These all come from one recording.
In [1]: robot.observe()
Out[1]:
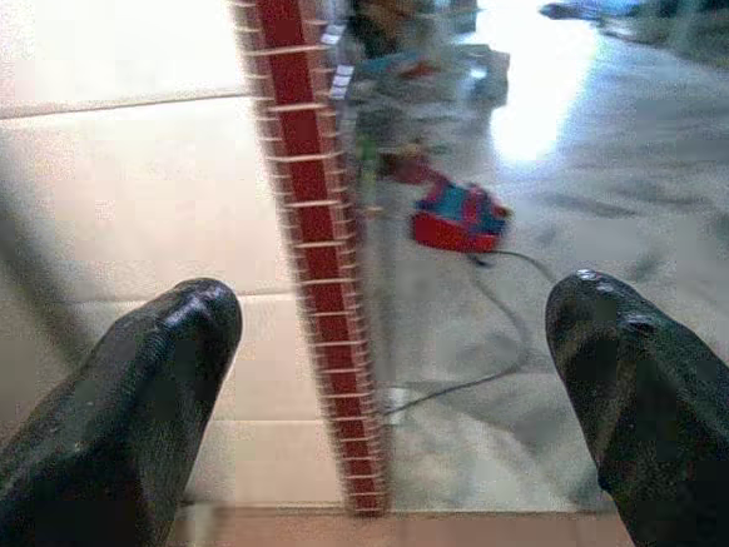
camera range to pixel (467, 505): 830 mm.
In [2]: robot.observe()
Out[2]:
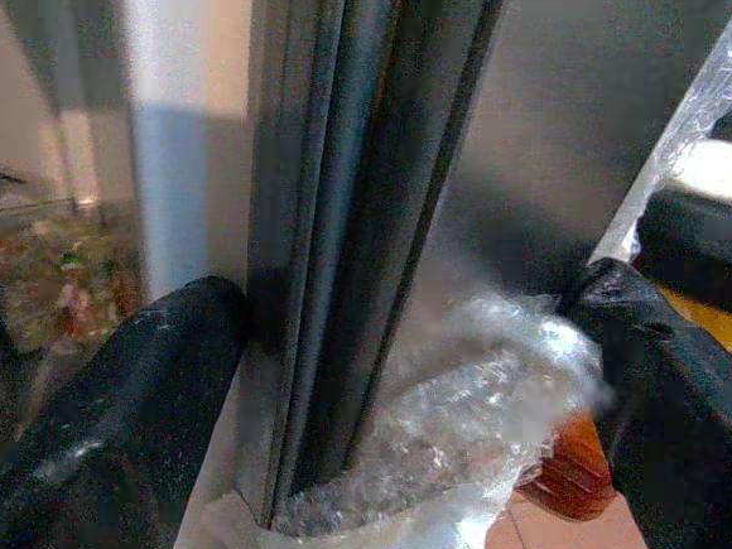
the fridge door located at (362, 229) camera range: 74 mm.
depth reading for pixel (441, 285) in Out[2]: 78 mm.
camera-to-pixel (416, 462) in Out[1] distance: 886 mm.
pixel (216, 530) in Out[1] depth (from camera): 814 mm.
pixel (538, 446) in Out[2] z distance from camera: 96 mm.
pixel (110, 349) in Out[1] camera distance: 69 mm.
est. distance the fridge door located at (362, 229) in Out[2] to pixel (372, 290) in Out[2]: 9 mm.
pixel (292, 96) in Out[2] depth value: 70 mm.
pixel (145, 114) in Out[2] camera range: 77 mm.
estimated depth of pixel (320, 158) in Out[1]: 469 mm.
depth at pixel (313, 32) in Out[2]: 62 mm.
